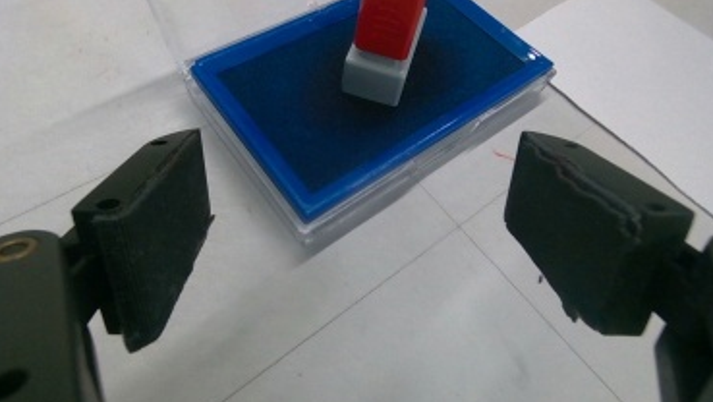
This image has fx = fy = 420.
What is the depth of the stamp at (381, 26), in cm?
14.7
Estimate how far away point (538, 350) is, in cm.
13.7
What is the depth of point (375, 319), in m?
0.138
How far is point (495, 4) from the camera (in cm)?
22.4
